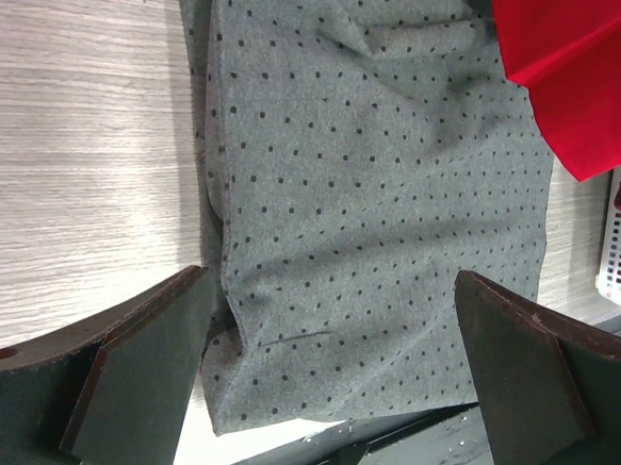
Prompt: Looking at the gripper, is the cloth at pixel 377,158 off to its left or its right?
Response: Right

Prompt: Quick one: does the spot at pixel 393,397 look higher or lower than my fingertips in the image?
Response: Lower

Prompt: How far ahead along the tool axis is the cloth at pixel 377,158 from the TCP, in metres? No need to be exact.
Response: 0.16 metres

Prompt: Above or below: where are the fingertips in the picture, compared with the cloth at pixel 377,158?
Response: Below

